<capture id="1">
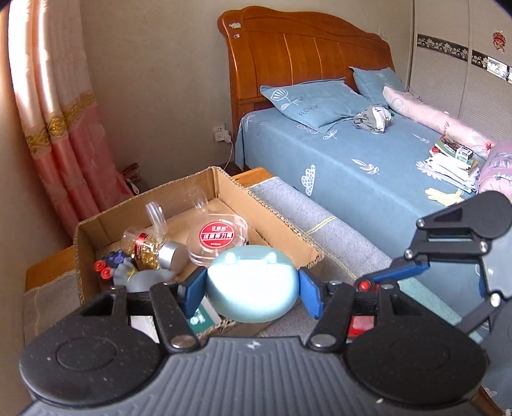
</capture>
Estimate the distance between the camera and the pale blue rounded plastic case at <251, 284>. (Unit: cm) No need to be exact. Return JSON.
{"result_cm": 13}
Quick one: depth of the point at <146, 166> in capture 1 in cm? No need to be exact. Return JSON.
{"result_cm": 126}
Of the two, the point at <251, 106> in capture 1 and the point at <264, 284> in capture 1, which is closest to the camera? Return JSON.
{"result": "point at <264, 284> in capture 1"}
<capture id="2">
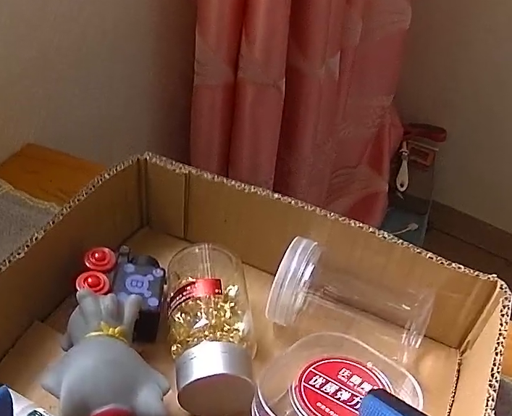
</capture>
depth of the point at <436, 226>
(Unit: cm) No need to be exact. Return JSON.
{"result_cm": 134}
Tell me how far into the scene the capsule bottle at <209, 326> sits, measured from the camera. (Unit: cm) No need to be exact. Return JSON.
{"result_cm": 26}
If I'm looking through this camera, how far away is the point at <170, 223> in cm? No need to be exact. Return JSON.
{"result_cm": 37}
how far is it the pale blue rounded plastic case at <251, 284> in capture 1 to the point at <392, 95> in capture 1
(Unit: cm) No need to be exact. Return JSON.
{"result_cm": 181}
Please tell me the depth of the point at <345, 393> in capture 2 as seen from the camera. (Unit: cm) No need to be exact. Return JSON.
{"result_cm": 24}
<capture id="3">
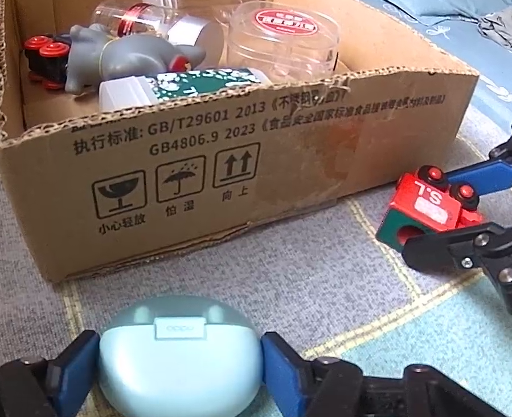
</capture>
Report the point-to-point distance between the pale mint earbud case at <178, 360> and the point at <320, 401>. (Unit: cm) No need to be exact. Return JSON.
{"result_cm": 6}
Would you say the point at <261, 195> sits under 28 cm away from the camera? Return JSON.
{"result": true}
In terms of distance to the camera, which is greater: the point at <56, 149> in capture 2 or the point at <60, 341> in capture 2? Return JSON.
{"result": "point at <56, 149> in capture 2"}
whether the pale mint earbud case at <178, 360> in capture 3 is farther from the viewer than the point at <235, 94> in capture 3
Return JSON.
{"result": false}
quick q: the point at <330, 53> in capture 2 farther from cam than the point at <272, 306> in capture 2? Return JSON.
{"result": true}
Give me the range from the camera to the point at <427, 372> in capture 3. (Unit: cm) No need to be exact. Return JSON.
{"result_cm": 9}
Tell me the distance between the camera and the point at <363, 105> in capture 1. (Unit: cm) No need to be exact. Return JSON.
{"result_cm": 122}
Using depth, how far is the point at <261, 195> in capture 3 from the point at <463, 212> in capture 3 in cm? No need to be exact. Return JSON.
{"result_cm": 11}
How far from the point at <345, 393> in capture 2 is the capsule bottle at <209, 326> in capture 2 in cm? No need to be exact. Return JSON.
{"result_cm": 8}
